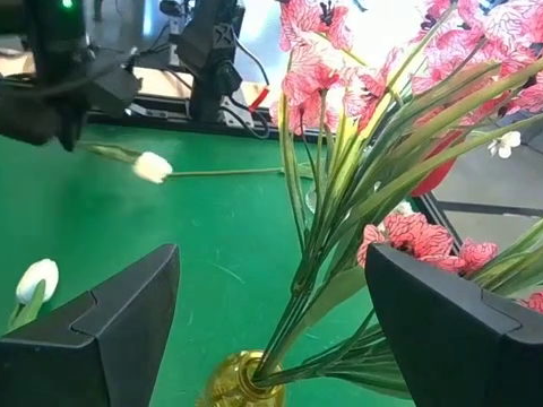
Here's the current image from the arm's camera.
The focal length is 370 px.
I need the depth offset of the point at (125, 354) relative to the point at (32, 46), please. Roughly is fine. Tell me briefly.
My estimate is -28 centimetres.
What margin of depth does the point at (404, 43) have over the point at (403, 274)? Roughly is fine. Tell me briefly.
Estimated 8 centimetres.
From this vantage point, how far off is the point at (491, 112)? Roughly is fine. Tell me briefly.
Roughly 15 centimetres.
